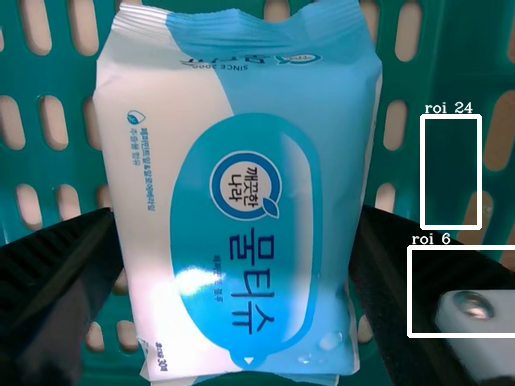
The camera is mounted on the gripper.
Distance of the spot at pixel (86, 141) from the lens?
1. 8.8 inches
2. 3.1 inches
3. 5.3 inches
3
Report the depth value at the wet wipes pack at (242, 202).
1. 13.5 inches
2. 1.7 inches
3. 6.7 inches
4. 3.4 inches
4
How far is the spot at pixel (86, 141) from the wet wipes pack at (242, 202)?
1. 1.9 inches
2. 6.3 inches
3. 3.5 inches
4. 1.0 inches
3
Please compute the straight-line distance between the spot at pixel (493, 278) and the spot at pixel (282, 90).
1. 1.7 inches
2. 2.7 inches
2
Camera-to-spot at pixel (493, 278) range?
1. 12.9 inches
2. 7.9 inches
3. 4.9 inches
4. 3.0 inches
4
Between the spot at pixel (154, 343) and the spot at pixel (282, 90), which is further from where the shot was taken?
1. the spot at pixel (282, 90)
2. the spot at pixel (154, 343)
2
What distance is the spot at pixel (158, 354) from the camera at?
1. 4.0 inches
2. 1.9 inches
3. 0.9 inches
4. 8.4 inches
1
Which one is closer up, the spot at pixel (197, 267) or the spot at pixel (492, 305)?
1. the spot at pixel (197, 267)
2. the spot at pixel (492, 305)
2
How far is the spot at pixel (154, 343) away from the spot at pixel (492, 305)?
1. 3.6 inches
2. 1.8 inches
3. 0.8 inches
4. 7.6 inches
1
